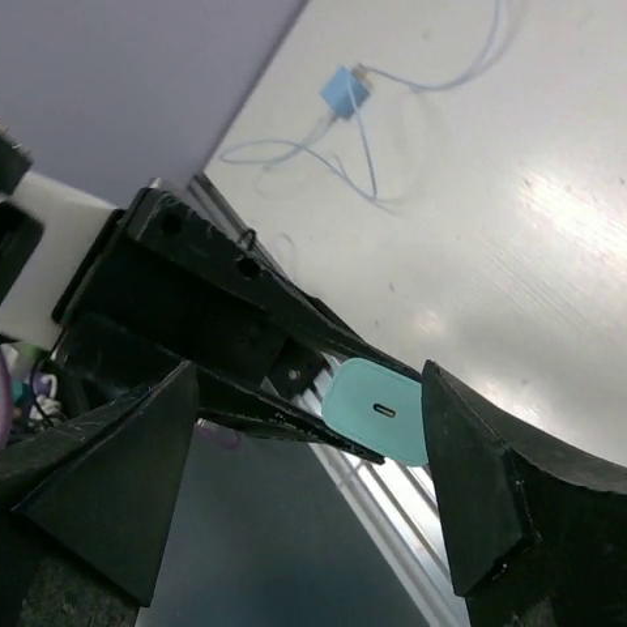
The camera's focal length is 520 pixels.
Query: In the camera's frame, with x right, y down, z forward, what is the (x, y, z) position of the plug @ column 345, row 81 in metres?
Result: [0.024, -0.265, 0.592]
